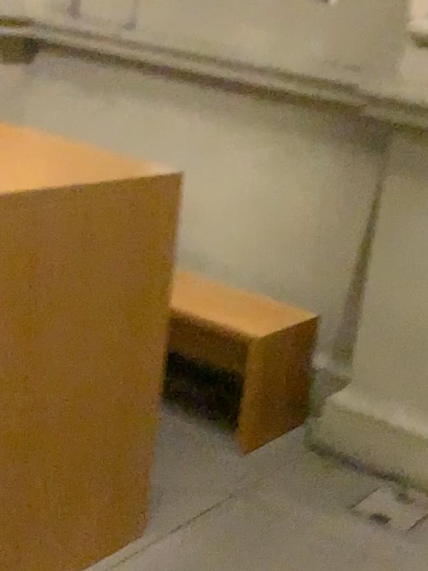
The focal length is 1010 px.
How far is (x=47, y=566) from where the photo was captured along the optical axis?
2.64 metres

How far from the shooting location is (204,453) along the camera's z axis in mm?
3540

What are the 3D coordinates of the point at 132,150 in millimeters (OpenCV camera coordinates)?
(-342, -573, 4308)

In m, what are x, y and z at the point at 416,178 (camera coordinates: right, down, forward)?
(0.66, -0.35, 3.27)

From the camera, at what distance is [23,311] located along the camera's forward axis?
2.32 m

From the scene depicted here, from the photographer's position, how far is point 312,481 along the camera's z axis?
11.3ft

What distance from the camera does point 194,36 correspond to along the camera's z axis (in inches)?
165

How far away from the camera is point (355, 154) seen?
3654mm

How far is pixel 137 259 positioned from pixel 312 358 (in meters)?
1.38

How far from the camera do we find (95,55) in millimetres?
4268

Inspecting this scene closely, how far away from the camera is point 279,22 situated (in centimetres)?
400

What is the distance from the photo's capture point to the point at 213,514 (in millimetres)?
3128

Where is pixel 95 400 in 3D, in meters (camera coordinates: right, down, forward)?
(-0.31, 0.30, 2.62)
